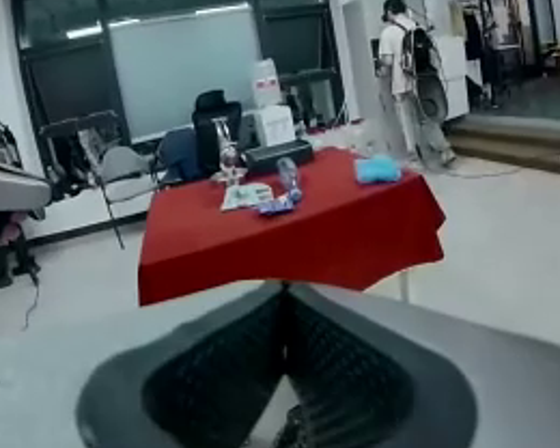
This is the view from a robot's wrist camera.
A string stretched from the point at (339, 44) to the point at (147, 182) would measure 2.68 m.
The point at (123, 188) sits 2.90 m from the camera.
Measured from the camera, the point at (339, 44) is 3.42 m away.
